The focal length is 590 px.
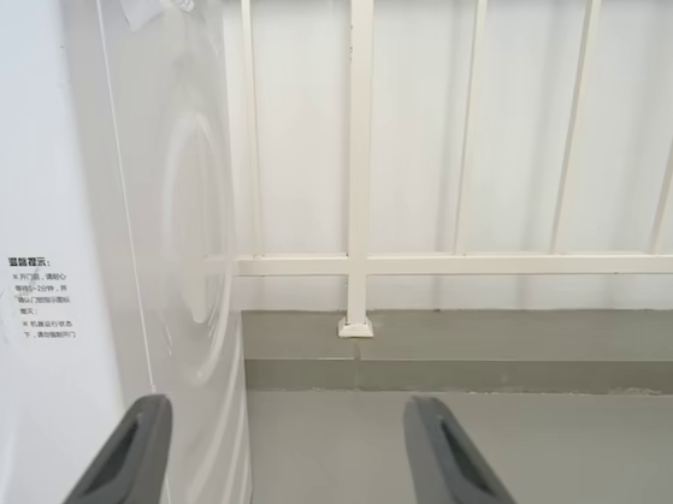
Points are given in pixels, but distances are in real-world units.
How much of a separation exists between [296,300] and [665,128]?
851 millimetres

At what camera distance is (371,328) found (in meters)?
1.358

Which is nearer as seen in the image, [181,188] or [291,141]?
[181,188]

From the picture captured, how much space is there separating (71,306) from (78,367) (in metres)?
0.037

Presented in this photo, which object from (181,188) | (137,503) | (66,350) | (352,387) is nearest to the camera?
(137,503)

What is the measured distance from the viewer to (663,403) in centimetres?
119.4

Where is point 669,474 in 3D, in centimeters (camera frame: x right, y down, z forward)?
(54.4, 36.2, 96.8)

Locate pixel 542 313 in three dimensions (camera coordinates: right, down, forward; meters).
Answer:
(0.489, 0.151, 1.473)

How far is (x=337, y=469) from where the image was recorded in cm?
96.1

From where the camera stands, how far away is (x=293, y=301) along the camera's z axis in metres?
1.448

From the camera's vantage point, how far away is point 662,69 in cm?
131.3

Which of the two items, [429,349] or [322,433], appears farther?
[429,349]

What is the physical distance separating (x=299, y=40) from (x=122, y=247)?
105.4 centimetres

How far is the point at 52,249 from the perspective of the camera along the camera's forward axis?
0.301 metres

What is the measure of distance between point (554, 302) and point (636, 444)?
0.491 metres

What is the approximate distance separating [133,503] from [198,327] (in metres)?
0.463

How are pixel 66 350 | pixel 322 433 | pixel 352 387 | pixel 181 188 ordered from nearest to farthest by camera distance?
1. pixel 66 350
2. pixel 181 188
3. pixel 322 433
4. pixel 352 387

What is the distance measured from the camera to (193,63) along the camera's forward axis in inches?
20.72

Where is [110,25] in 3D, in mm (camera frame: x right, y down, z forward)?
(-121, -119, 327)

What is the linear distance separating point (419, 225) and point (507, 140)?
0.810 ft

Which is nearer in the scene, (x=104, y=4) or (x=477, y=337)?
(x=104, y=4)

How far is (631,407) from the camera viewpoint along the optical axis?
3.883ft

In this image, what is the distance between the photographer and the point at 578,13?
1.300 m
